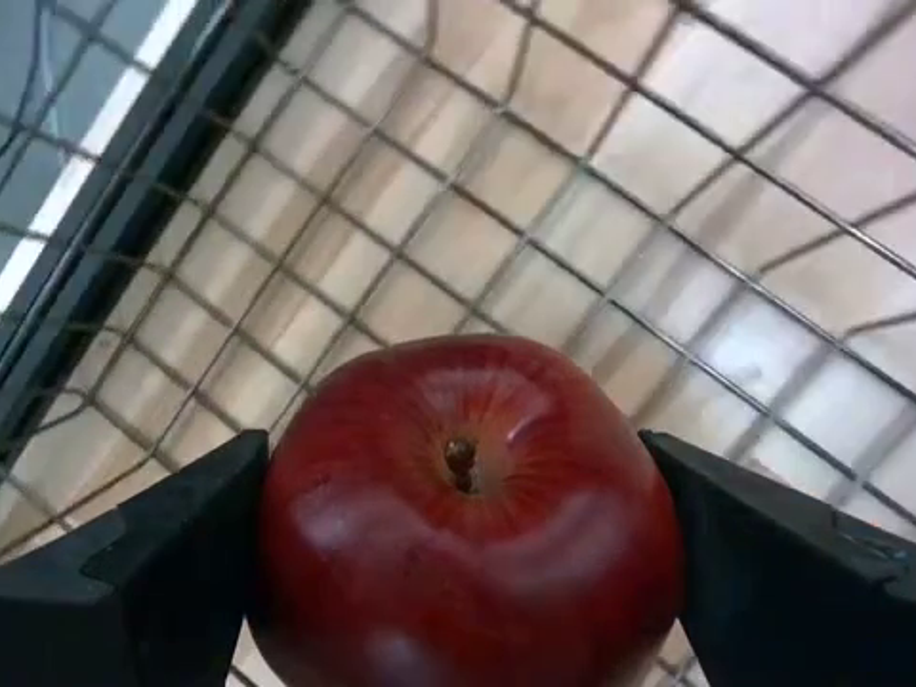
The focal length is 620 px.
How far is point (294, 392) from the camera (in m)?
0.200
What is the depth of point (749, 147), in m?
0.172
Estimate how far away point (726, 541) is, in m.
0.079
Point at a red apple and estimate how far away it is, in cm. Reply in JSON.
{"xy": [472, 542], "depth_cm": 7.8}
